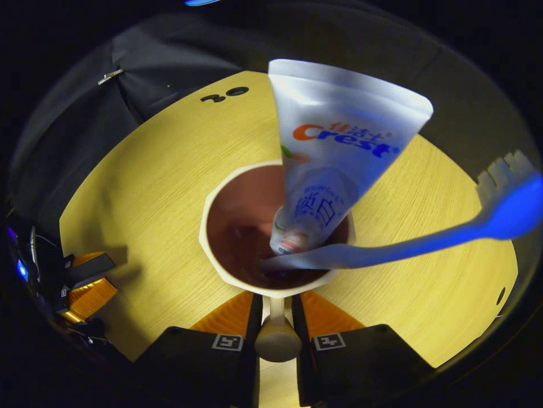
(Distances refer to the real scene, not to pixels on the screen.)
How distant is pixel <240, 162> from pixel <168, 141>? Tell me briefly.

186 millimeters or so.

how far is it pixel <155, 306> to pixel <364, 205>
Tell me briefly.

roughly 303 millimeters

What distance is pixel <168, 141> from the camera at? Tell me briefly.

Around 301 millimeters.

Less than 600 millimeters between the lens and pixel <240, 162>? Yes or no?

Yes.

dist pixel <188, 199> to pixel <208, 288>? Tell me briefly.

About 135 millimeters, straight-line.

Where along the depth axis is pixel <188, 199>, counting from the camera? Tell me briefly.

I'd say 231 millimeters.

